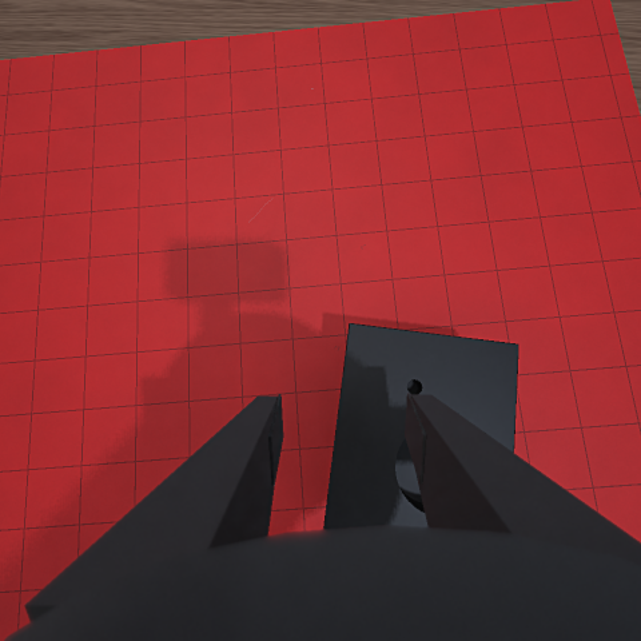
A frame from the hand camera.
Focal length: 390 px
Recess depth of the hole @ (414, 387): 0.4 in
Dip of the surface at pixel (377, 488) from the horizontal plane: 0 degrees
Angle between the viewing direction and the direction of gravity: 11 degrees
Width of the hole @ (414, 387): 0.2 in
